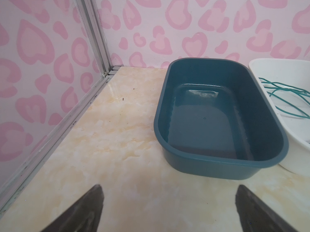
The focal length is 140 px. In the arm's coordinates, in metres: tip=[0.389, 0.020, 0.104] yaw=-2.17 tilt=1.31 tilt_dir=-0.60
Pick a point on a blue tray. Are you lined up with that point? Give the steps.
Blue tray: pixel (210, 168)
Where the gripper would land, going straight down: (167, 228)
Offset right in the picture ≈ 0.052 m
Offset up in the picture ≈ 0.046 m
Picture right, in the arm's axes = (cos(yaw), sin(yaw)) = (cos(-2.17), sin(-2.17)) = (-0.564, -0.826)
Picture up, in the arm's axes = (-sin(yaw), cos(yaw)) = (0.826, -0.564)
Move = offset right * picture right + offset up * picture up = 0.052 * (-0.564, -0.826) + 0.046 * (0.826, -0.564) = (0.009, -0.069) m
Target = tip + move = (0.389, 0.020) + (0.009, -0.069) = (0.398, -0.049) m
Distance to move = sqrt(0.009^2 + (-0.069)^2) = 0.070 m
Lined up (within 0.02 m)? 0.070 >= 0.02, so no
